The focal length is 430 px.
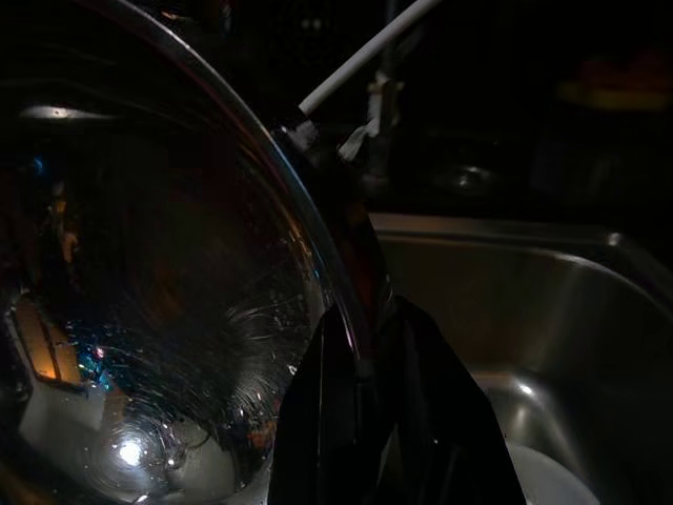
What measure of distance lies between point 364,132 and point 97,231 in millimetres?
344

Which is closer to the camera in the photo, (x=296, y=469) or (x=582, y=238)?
(x=296, y=469)

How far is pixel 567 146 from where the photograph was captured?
0.44 meters

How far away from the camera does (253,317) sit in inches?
4.64

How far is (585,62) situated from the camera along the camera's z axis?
43.4 centimetres

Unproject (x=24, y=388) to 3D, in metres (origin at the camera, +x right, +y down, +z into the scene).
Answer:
(-0.109, 0.051, 0.145)

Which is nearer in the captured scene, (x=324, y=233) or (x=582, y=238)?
(x=324, y=233)

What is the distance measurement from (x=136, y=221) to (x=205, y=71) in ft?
0.25

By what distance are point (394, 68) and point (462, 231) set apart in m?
0.18

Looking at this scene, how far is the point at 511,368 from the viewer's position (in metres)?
0.46

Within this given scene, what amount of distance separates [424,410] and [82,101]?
0.11 meters

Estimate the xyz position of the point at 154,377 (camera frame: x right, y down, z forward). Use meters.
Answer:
(-0.060, 0.045, 0.137)

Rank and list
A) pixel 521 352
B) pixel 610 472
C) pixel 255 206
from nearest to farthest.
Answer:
pixel 255 206, pixel 610 472, pixel 521 352

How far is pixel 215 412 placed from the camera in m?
0.13

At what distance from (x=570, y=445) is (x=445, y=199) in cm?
27.6

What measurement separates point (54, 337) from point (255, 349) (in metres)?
0.08

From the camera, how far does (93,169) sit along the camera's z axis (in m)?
0.12

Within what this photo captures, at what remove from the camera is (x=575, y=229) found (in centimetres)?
43.6

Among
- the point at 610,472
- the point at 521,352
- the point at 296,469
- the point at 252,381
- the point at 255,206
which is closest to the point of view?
the point at 296,469

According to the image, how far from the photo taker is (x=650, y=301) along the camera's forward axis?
0.36 meters

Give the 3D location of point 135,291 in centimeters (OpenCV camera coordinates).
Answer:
(-6.4, 1.6, 13.4)

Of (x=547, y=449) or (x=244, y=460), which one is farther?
(x=547, y=449)

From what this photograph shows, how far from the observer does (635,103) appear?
40.1 centimetres
